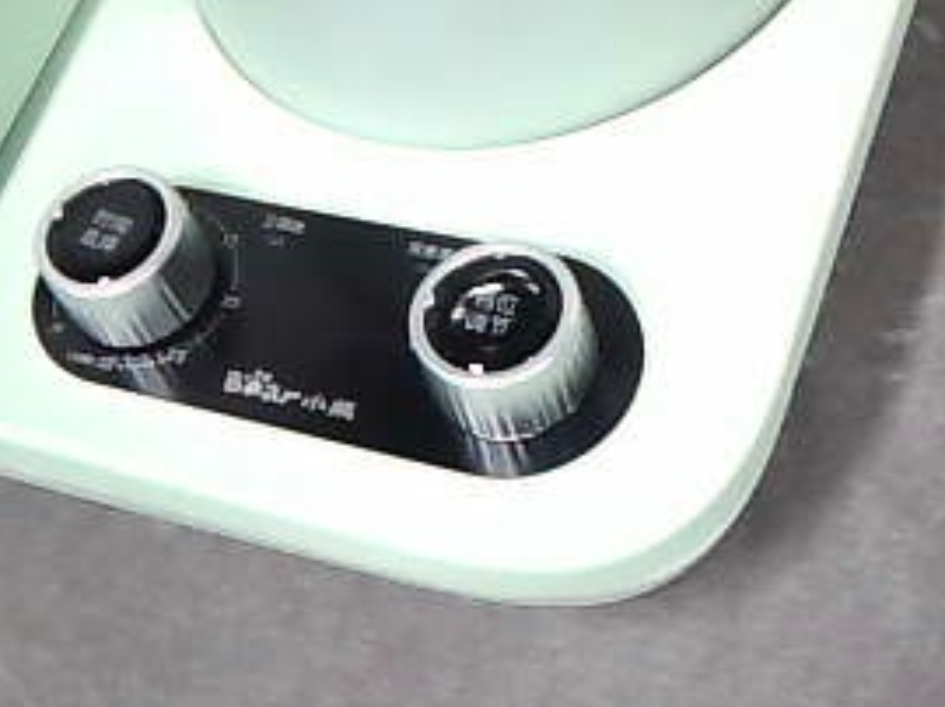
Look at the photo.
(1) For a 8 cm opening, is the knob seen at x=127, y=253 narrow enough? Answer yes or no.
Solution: yes
